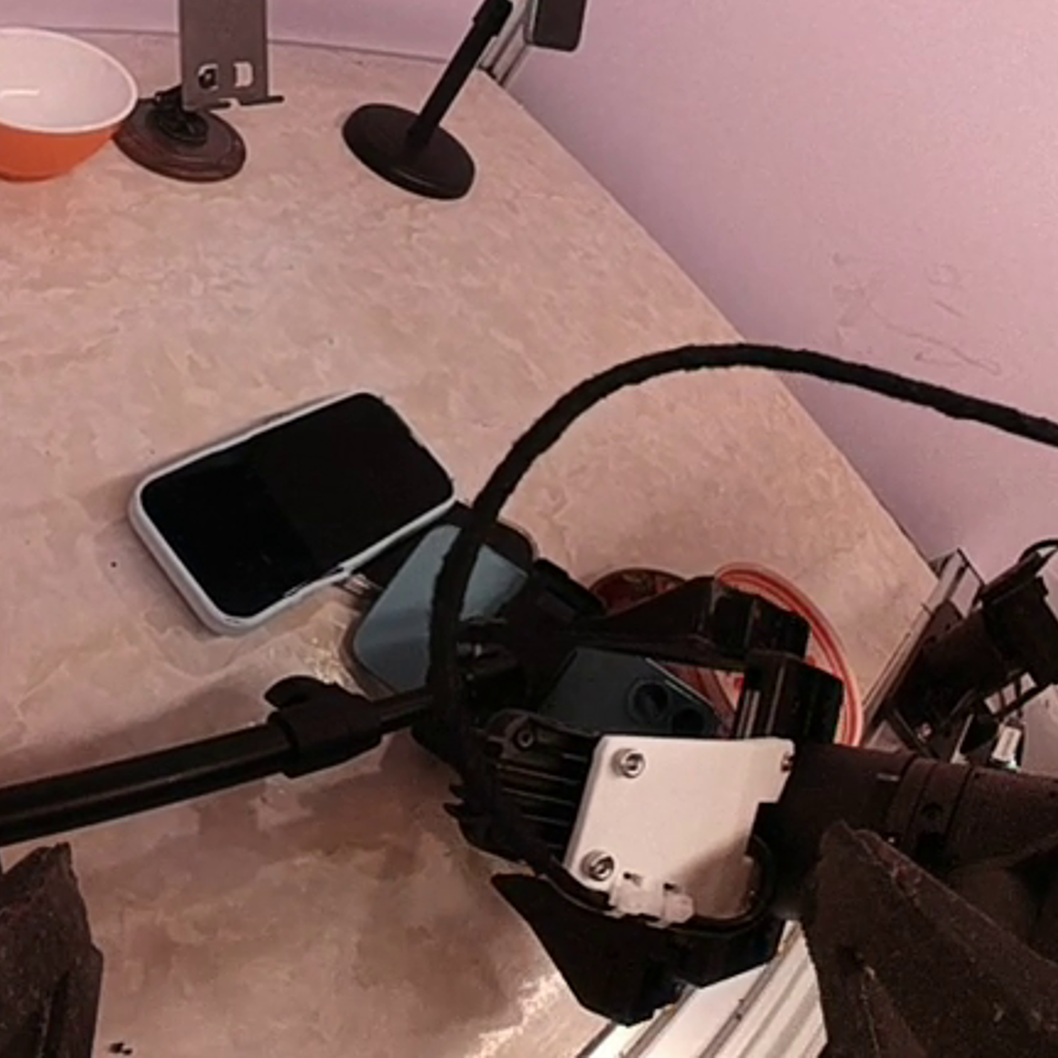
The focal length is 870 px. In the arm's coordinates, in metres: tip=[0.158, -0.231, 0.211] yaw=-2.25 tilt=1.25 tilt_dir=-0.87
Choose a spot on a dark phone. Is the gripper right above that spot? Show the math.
Dark phone: at (273, 511)
Where the gripper would land: (142, 1023)
Offset right in the picture ≈ 0.018 m
Offset up in the picture ≈ 0.204 m
Picture right, in the arm's axes = (cos(yaw), sin(yaw)) = (cos(-2.25), sin(-2.25)) = (-0.628, -0.778)
Picture up, in the arm's axes = (-sin(yaw), cos(yaw)) = (0.778, -0.628)
Move = offset right × picture right + offset up × picture up = 0.018 × (-0.628, -0.778) + 0.204 × (0.778, -0.628) = (0.147, -0.142) m
Goal = tip + move = (0.158, -0.231) + (0.147, -0.142) = (0.305, -0.373) m
Length of the move = √(0.147² + (-0.142)²) = 0.204 m
Lined up (within 0.02 m)? 0.204 ≥ 0.02, so no
